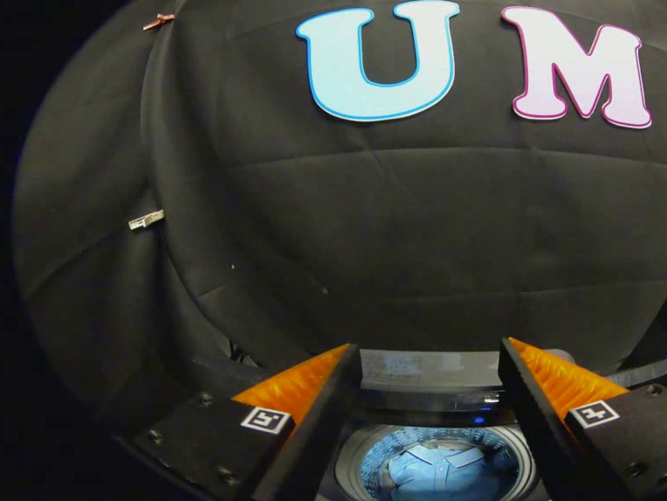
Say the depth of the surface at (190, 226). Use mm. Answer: That's 728 mm.
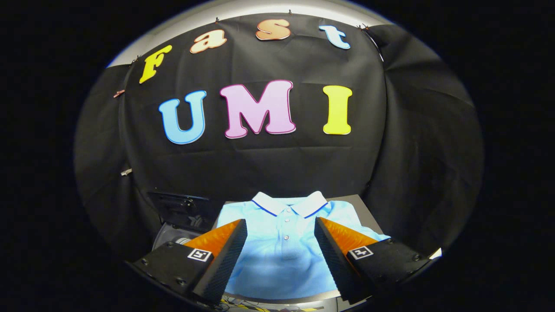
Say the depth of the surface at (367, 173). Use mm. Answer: That's 827 mm.
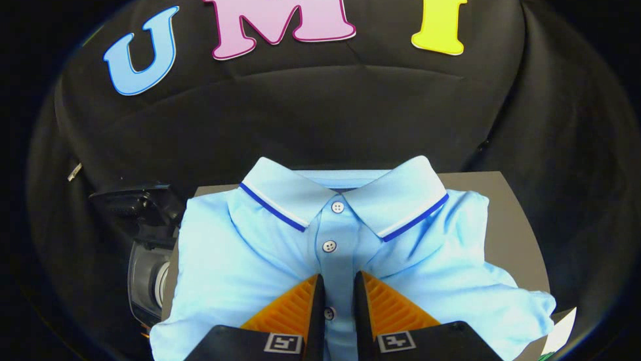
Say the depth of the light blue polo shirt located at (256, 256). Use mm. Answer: That's 159 mm.
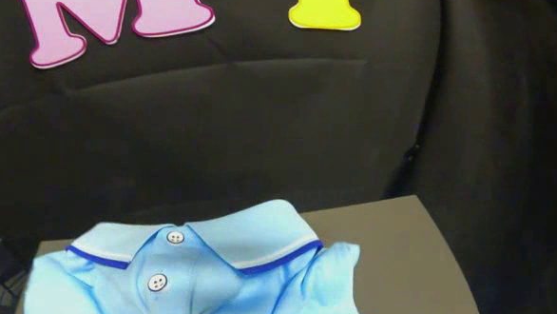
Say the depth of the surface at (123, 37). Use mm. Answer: That's 490 mm.
